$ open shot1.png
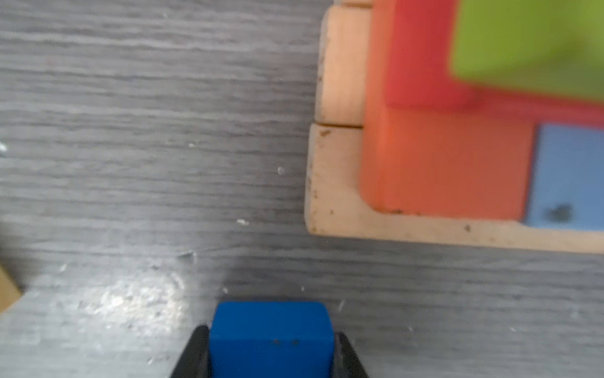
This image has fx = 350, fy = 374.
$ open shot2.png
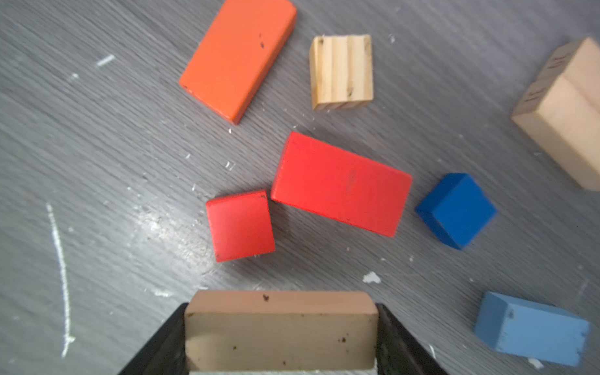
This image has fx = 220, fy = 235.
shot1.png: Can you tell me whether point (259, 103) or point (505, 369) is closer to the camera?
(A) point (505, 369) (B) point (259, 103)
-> B
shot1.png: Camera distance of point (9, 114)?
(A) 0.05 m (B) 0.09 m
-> B
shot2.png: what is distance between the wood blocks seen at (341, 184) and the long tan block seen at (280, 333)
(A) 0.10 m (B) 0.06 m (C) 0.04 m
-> B
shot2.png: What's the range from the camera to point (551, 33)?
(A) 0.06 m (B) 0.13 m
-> B
